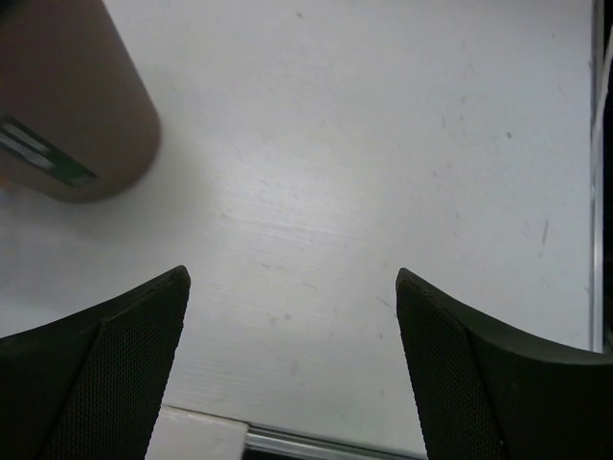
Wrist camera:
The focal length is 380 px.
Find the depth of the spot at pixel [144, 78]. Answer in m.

Estimated at 0.445 m.

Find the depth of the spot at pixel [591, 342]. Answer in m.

Estimated at 0.404 m.

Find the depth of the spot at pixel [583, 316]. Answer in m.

Estimated at 0.409 m.

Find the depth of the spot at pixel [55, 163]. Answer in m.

Estimated at 0.302 m.

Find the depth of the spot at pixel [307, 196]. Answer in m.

Estimated at 0.422 m.

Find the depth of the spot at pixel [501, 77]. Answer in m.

Estimated at 0.473 m.

